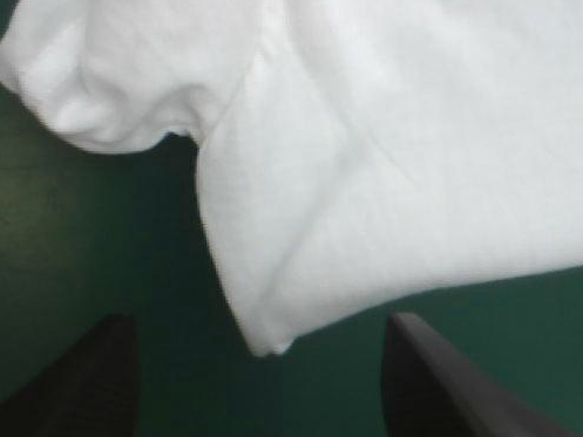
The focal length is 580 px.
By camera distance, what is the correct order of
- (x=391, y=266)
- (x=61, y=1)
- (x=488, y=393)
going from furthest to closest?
(x=391, y=266), (x=61, y=1), (x=488, y=393)

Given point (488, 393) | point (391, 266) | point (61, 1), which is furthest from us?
point (391, 266)

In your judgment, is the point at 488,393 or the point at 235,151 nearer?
the point at 488,393

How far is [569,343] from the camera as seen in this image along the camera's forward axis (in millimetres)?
185

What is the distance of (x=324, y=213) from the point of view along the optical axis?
0.526ft

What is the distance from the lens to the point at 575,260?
17.1 centimetres

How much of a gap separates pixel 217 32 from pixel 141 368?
103mm

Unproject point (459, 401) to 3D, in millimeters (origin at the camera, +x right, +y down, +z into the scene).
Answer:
(24, 26, 86)

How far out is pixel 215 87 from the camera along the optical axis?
0.137 m

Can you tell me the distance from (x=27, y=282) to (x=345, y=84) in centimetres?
10.6

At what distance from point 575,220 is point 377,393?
7.7 cm

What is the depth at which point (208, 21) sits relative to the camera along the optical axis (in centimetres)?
13.1

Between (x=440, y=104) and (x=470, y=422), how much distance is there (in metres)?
0.097

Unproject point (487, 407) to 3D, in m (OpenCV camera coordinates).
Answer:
(0.027, 0.026, 0.084)

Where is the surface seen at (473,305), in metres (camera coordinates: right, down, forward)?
(0.054, 0.026, 0.178)

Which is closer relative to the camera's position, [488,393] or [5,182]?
[488,393]

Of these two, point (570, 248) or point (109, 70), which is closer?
point (109, 70)

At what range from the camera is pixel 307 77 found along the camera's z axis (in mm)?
151

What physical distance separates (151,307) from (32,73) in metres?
0.074

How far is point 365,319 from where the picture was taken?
177 mm

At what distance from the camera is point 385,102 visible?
0.511 ft

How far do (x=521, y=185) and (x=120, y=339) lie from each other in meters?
0.117

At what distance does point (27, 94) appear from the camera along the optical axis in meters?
0.132
